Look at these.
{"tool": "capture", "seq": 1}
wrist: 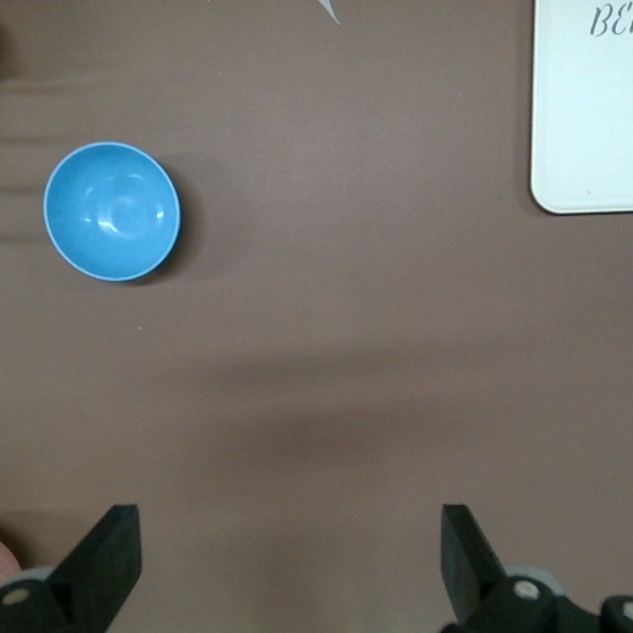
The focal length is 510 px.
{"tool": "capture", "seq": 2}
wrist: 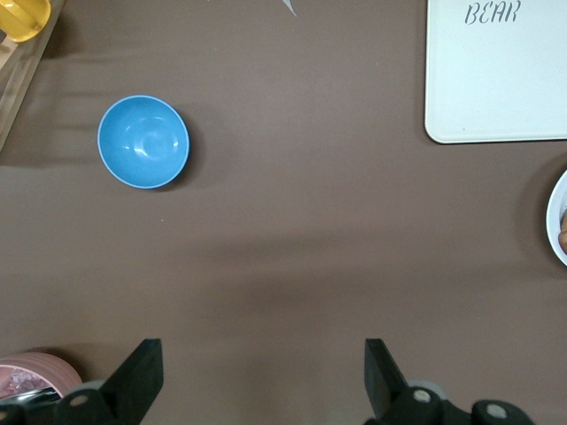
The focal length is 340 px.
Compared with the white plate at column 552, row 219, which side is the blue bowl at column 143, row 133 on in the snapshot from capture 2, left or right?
left
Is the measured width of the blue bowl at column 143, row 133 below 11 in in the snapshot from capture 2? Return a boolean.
true
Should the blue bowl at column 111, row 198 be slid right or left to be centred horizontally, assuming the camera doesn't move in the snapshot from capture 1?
right
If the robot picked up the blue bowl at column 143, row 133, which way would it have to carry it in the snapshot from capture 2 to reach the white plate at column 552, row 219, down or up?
down
